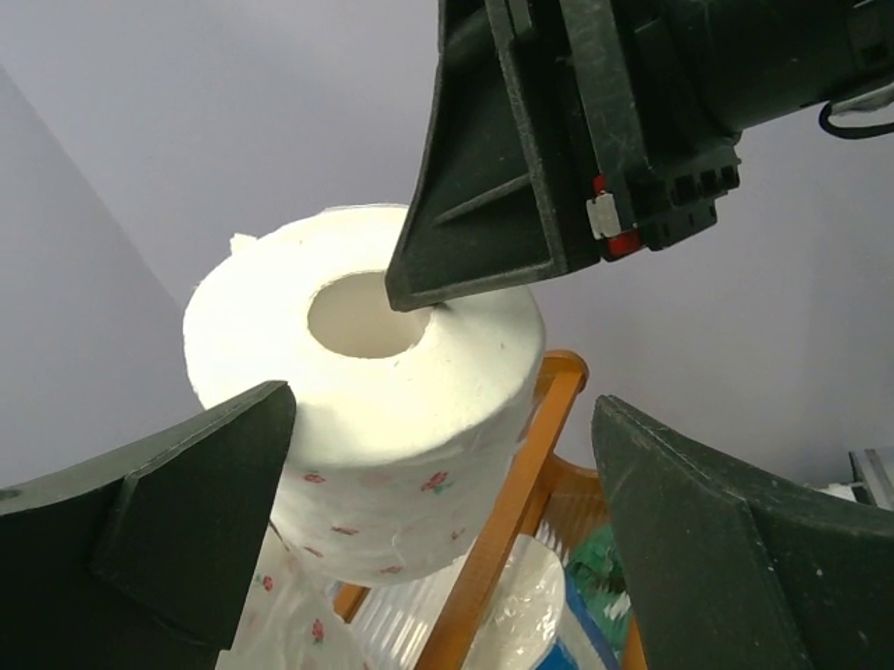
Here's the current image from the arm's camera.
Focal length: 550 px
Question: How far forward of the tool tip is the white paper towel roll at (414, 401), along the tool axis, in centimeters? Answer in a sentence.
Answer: Along the gripper's pointing direction, the white paper towel roll at (414, 401) lies ahead of the fingertips by 0.6 cm.

